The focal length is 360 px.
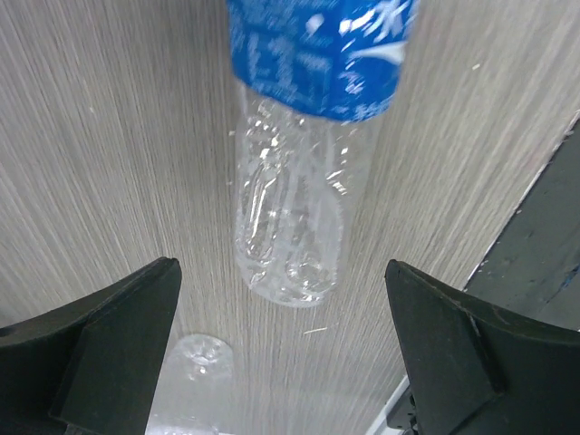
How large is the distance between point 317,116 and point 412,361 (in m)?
0.089

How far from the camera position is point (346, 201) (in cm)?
22.1

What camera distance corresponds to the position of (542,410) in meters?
0.061

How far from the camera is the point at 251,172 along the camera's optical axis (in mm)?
206

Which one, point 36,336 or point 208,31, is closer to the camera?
point 36,336

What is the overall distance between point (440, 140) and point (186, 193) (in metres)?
0.154

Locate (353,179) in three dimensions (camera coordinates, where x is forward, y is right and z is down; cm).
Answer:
(20.9, 3.7, -2.3)

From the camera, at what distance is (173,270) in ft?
0.447

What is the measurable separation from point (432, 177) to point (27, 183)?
10.19 inches

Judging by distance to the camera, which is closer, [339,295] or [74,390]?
[74,390]

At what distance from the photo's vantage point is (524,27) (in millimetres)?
150

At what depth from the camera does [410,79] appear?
0.168m

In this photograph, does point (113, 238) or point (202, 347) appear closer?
point (113, 238)

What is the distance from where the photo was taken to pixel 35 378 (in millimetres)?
65

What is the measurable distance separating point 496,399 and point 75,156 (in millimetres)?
239

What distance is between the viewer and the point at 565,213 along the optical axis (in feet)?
0.689

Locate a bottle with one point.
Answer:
(299,181)

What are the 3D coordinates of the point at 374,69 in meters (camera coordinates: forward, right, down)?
(0.111, 0.026, -0.047)
